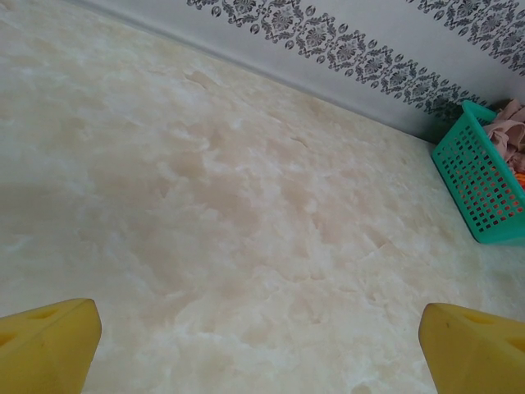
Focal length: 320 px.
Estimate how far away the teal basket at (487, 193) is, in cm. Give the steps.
True span ≈ 21.4 cm
Opposite edges: (458, 120), (504, 243)
Apparent span = sqrt((504 - 458)^2 + (243 - 120)^2) = 131 px
Depth = focal length * true span / apparent span = 320 * 21.4 / 131 = 52.3 cm
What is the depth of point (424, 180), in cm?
55.8
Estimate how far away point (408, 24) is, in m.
0.479
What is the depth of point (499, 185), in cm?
48.3
